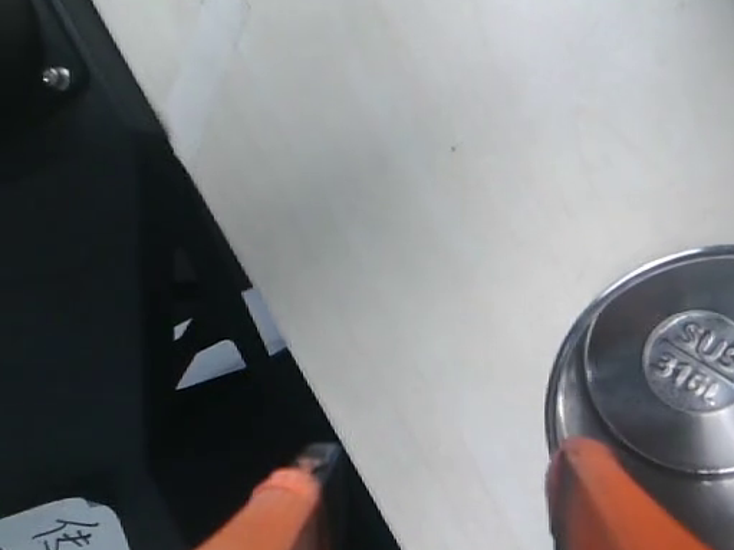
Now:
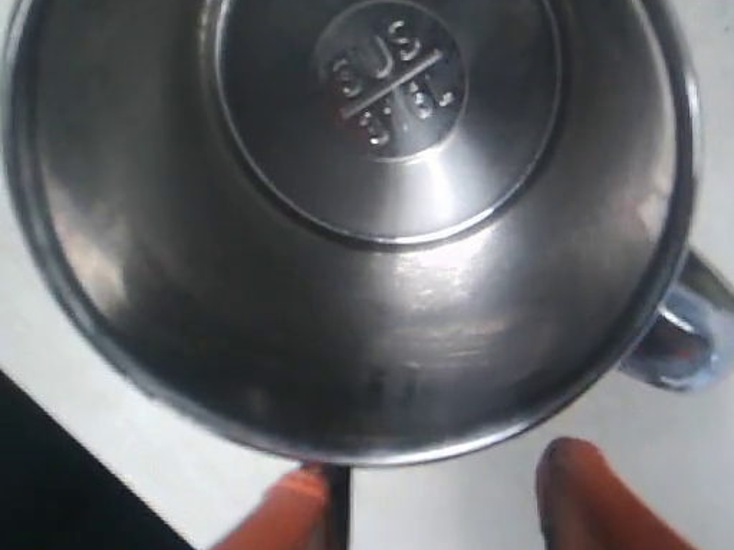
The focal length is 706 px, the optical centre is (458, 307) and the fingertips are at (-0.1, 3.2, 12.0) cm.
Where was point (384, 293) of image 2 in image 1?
[702, 509]
